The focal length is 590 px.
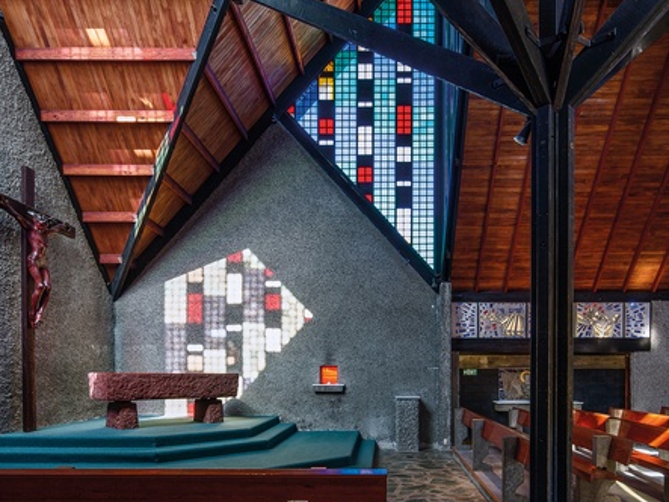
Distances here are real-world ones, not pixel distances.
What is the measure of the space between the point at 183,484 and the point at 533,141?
10.1ft

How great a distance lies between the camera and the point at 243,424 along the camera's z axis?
825 centimetres

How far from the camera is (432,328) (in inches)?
388

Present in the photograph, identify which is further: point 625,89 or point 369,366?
point 369,366

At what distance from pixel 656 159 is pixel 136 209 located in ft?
24.7

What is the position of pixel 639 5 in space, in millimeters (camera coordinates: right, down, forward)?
(1880, -1511, 3747)

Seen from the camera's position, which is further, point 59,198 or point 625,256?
point 625,256

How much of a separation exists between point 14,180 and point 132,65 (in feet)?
6.64

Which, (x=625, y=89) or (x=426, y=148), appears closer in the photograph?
(x=625, y=89)

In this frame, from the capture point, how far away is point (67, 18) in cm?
682

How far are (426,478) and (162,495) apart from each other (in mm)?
5155

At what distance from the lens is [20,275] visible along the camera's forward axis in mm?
7123

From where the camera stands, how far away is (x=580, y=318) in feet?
34.1

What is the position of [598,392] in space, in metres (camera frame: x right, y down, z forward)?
(4.80, 2.57, 10.75)

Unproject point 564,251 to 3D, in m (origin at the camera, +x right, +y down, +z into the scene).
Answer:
(1.51, 0.01, 3.92)

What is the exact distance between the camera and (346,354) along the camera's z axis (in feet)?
32.1

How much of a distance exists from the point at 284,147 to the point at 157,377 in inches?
182

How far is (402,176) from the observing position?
33.4 feet

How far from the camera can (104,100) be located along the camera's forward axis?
295 inches

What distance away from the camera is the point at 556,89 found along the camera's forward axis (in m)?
3.84

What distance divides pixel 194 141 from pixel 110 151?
1.15m
